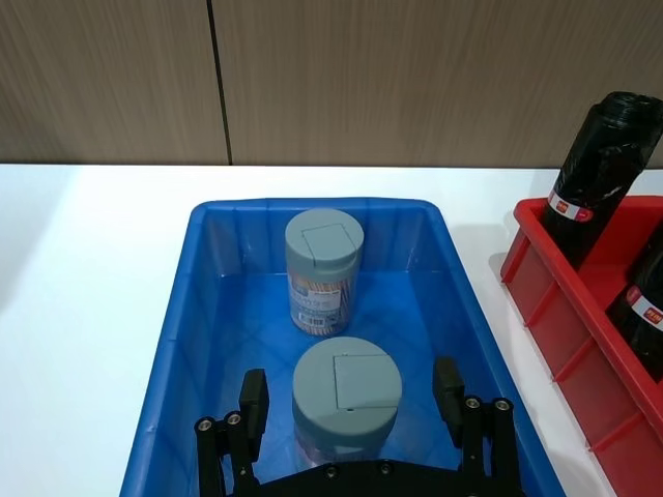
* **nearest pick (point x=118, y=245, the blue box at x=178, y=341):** blue box at x=178, y=341
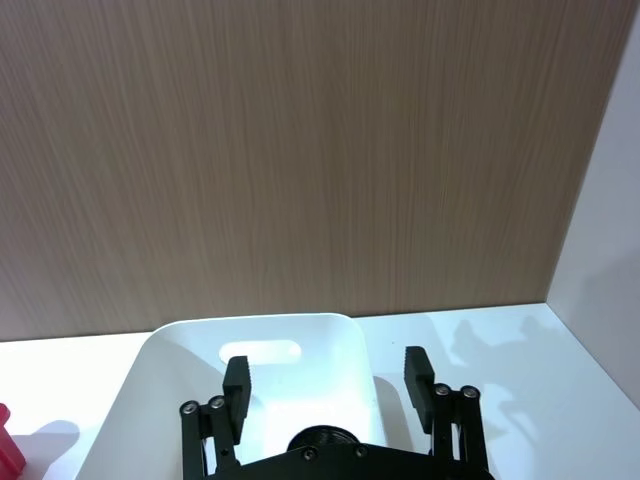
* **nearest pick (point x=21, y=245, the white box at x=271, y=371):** white box at x=271, y=371
